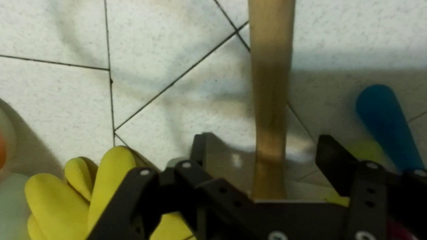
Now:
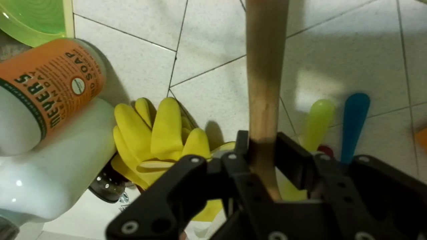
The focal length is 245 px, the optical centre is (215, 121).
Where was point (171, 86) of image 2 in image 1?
[117, 128]
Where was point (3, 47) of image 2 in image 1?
out of view
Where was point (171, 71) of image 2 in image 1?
[109, 104]
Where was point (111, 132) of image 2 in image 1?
[26, 226]
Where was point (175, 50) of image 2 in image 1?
[107, 69]
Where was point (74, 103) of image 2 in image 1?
out of view
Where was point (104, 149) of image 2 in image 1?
out of view
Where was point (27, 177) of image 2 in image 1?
out of view
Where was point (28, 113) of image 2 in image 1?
out of view
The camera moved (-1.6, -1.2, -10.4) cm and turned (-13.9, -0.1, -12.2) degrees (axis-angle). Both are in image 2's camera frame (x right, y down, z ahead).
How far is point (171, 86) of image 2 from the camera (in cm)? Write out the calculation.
Same point in image 1: (117, 128)
Lens distortion: small
Without the rotation = (117, 128) rotated by (13.9, 0.1, 12.2) degrees = (121, 46)
Parallax in x = 121 - 171 = -50 px
Pixels from centre = 121 - 215 = -94 px
Depth = (focal length * move right - pixels from centre * move ahead) / parallax = (245 * (-1.6) - (-94) * (-10.4)) / (-50) = (-392 - 977.6) / (-50) = -1369.6 / (-50) = 27.4 cm
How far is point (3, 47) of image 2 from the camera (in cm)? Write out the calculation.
Same point in image 1: out of view, so can't triangulate
Depth by eye ≈ 40.5 cm
